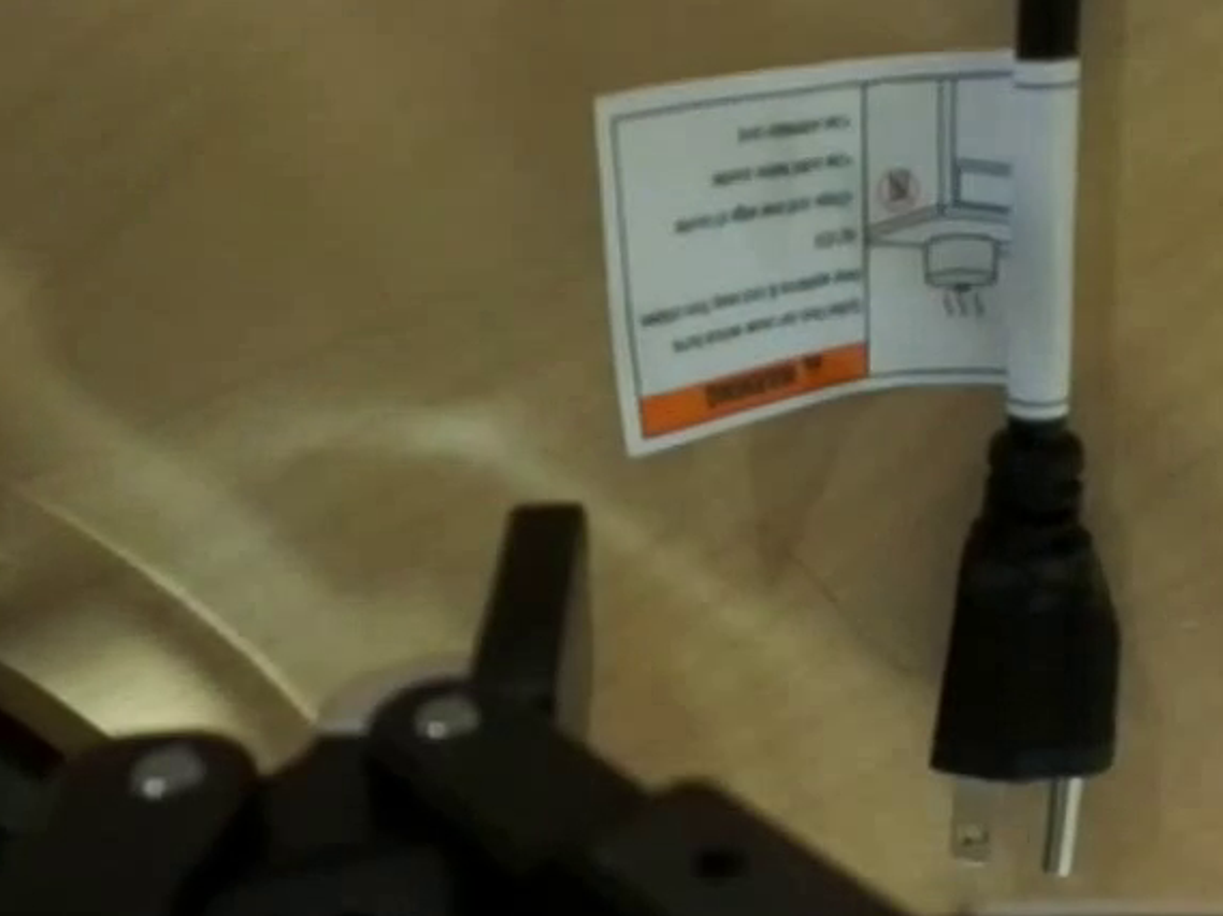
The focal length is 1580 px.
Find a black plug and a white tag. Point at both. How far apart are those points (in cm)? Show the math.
Black plug: pixel (1030, 684), depth ≈ 21.5 cm
White tag: pixel (811, 183), depth ≈ 20.5 cm
Offset across the image ≈ 7.3 cm
Depth offset = 21.5 − 20.5 = 1.0 cm
Total distance = √(offset across the image² + depth offset²) = √(7.3² + 1.0²) = 7.4 cm
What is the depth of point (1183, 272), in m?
0.21
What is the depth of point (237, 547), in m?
0.24
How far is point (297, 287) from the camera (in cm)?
22.5
